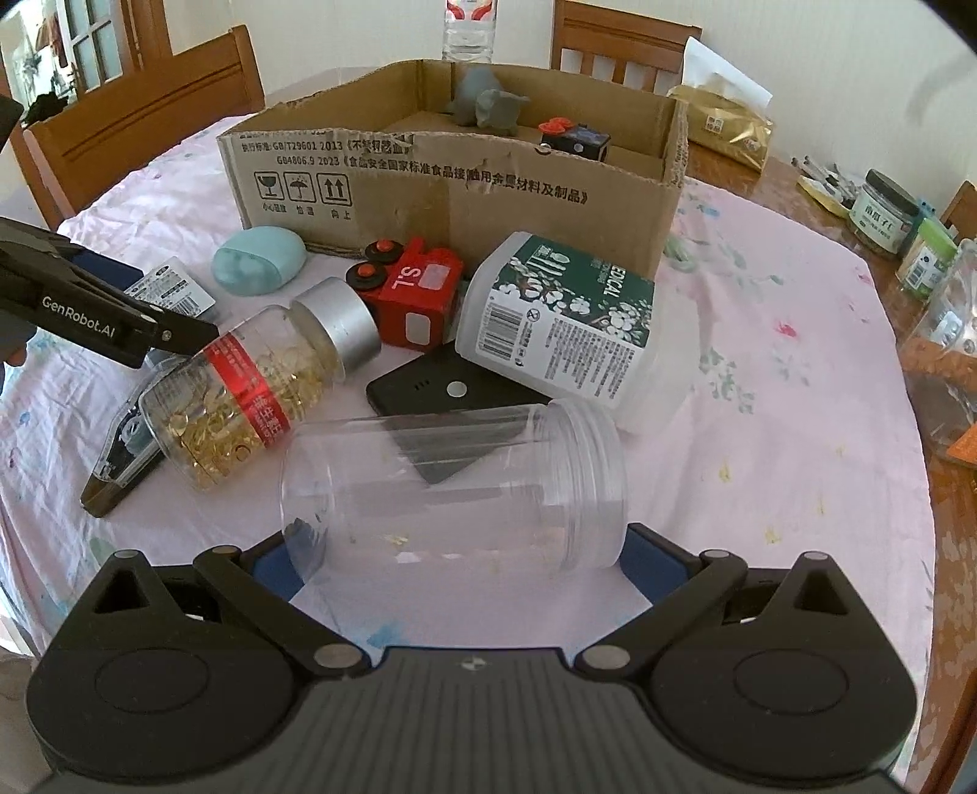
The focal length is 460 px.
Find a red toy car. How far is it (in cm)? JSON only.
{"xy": [416, 300], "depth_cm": 18.1}
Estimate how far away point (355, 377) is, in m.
0.192
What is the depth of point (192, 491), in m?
0.158
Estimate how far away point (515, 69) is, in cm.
31.5
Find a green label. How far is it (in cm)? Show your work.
Position in the image: (562, 324)
Endpoints: (489, 293), (644, 353)
Size in pixels = sqrt((644 - 489)**2 + (353 - 293)**2) = 166 px
Actual size ~ 5.5 cm
Distance = focal length * actual size / size in pixels = 460 * 5.5 / 166 = 15.2 cm
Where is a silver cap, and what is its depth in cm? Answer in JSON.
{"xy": [347, 324], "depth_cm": 16.3}
